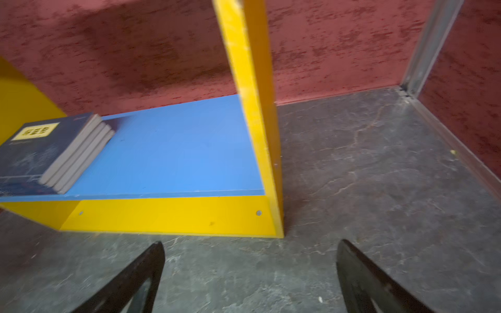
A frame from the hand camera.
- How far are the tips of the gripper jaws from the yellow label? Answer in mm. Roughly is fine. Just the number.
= 449
